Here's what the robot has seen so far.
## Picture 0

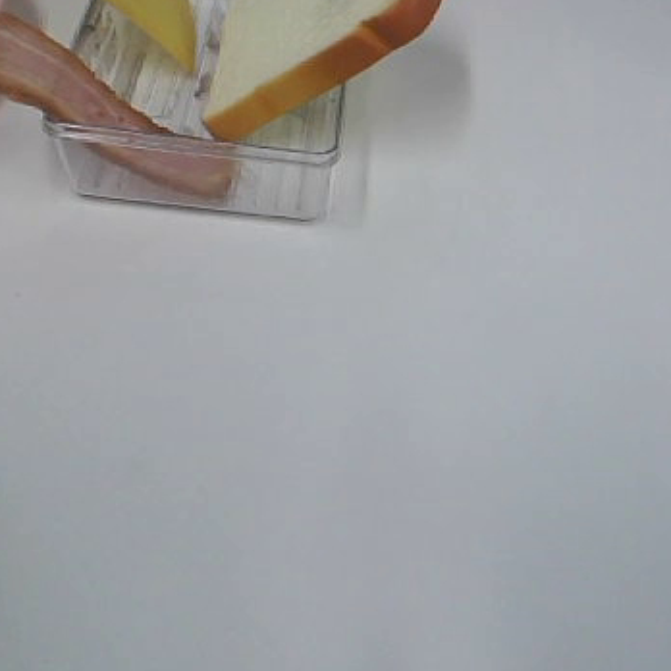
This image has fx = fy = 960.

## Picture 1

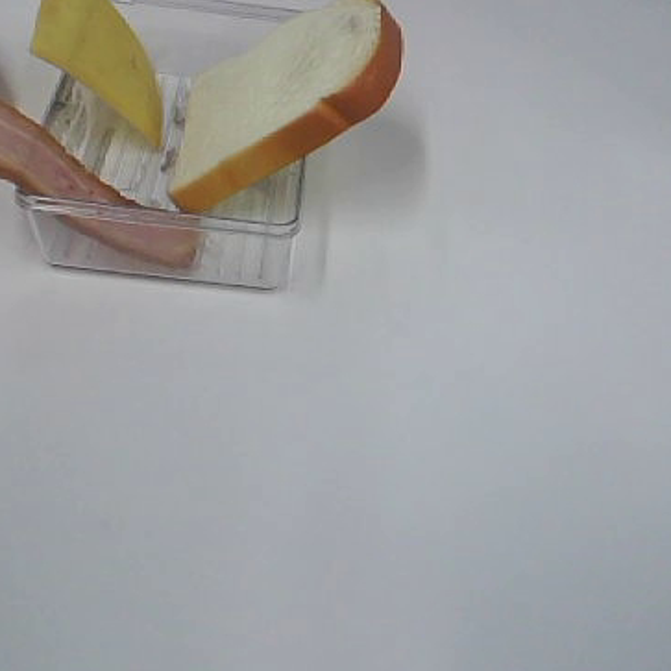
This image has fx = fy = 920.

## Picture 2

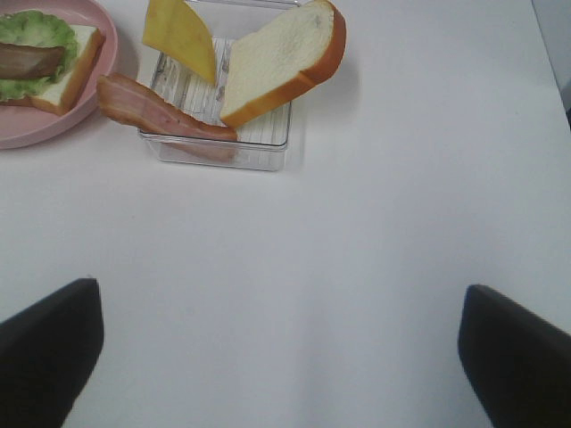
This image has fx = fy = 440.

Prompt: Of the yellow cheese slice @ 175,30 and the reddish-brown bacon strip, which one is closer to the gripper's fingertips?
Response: The reddish-brown bacon strip

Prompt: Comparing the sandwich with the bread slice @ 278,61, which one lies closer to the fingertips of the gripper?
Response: The bread slice

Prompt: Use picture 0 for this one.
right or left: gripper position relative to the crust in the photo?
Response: Left

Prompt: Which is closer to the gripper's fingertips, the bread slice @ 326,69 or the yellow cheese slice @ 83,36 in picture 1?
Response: The bread slice

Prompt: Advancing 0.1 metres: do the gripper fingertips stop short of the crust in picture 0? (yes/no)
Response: Yes

